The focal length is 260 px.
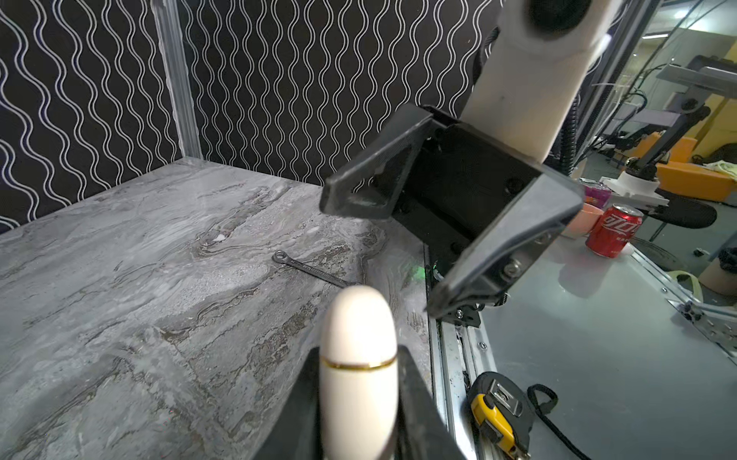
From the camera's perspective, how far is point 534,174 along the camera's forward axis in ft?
0.39

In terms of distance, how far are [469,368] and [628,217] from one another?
1.802 feet

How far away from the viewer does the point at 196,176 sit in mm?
681

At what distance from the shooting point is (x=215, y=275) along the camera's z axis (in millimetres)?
418

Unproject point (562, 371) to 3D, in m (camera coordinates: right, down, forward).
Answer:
(0.286, 0.209, 0.367)

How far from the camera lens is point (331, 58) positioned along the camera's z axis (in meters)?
0.63

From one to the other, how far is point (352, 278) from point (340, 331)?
39.7 centimetres

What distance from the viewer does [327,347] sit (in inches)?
2.69

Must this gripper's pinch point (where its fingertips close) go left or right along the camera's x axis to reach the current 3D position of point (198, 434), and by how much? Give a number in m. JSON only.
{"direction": "left", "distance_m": 0.160}

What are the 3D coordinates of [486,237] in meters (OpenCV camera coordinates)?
(0.045, 0.007, 0.093)

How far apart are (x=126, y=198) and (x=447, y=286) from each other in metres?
0.71

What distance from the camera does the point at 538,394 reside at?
332 millimetres

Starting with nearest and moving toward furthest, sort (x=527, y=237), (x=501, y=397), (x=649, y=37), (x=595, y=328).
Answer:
(x=527, y=237), (x=501, y=397), (x=595, y=328), (x=649, y=37)

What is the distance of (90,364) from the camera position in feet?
0.94

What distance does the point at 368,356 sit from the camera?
0.213 feet

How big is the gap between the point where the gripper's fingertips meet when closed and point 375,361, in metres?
0.03

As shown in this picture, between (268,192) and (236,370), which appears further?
(268,192)

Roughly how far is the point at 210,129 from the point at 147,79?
17.7 cm

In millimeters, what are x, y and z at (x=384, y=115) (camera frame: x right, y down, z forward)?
(58, -240, 660)

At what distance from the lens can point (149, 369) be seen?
0.961ft

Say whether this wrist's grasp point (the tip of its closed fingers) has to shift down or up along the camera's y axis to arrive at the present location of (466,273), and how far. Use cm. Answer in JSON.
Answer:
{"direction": "up", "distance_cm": 3.3}

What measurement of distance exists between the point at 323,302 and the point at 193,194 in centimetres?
42.7

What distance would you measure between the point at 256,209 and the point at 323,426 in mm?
577

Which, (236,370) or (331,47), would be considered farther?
(331,47)

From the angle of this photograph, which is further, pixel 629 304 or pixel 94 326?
pixel 629 304

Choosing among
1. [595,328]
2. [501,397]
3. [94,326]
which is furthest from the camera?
[595,328]

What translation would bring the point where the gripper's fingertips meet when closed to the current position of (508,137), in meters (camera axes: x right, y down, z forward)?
(0.079, -0.090, 0.043)
